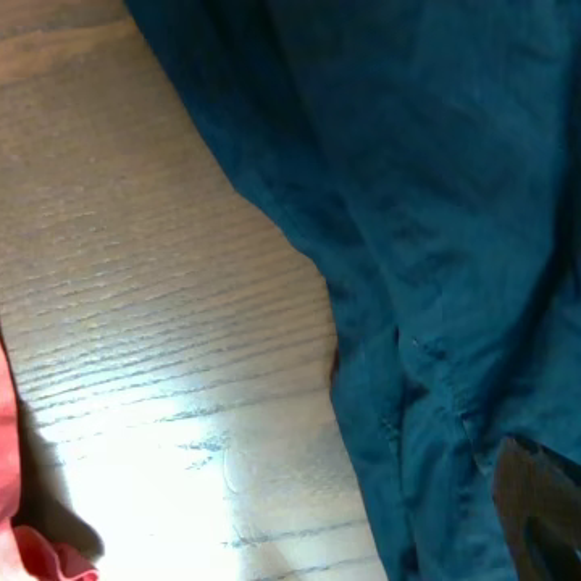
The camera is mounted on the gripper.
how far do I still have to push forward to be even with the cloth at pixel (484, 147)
Around 14.5 centimeters to go.

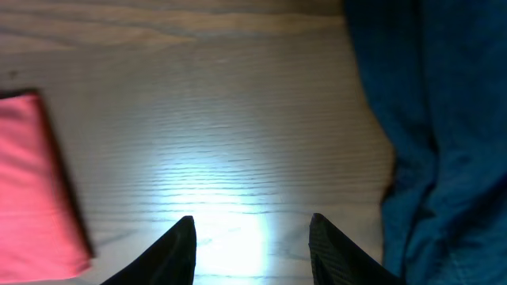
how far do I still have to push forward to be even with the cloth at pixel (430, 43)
Around 15.3 centimeters to go.

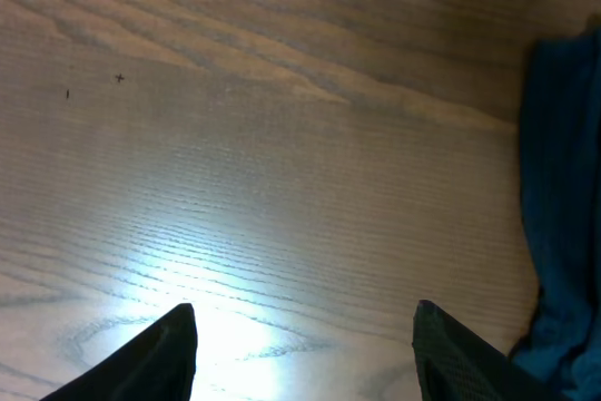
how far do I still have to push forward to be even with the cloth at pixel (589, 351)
Around 11.8 centimeters to go.

